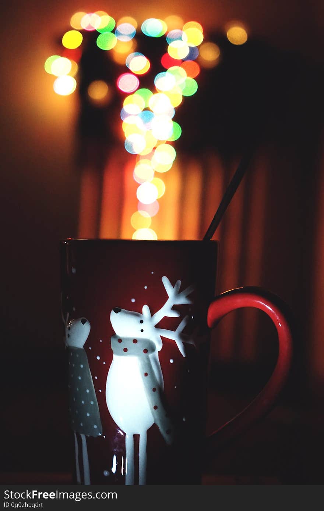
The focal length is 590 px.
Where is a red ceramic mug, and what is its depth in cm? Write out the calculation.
Position in the image: (149, 356)
Edge pixels: (145, 482), (153, 241)
Size in pixels = √((153 - 145)² + (482 - 241)²) = 241 px
Actual size ≈ 13.2 cm
Distance = focal length × actual size / size in pixels = 590 × 13.2 / 241 = 32.3 cm
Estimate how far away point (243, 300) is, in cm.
32.7
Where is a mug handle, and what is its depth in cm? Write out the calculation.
Position in the image: (281, 364)
Edge pixels: (247, 428), (258, 289)
Size in pixels = √((258 - 247)² + (428 - 289)²) = 139 px
Actual size ≈ 7.9 cm
Distance = focal length × actual size / size in pixels = 590 × 7.9 / 139 = 33.5 cm
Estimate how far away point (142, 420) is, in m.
0.315
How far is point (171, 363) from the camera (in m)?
0.318
